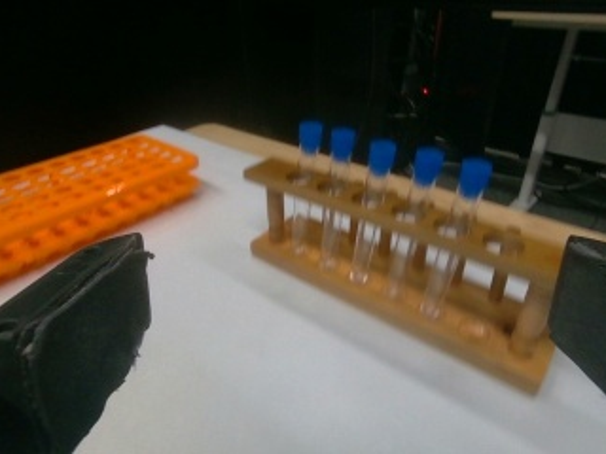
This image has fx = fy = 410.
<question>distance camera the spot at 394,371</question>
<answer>Its depth is about 10.3 in.</answer>
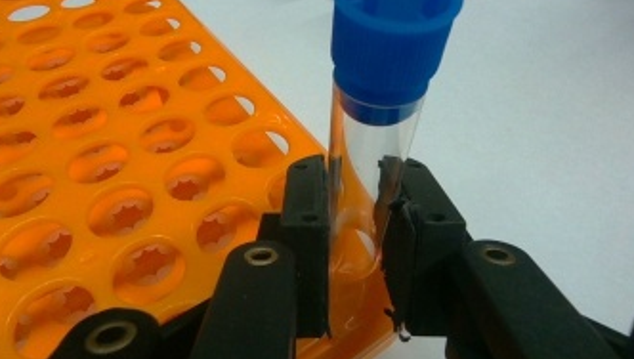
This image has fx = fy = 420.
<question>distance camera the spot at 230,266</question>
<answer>Its depth is about 2.7 in.</answer>
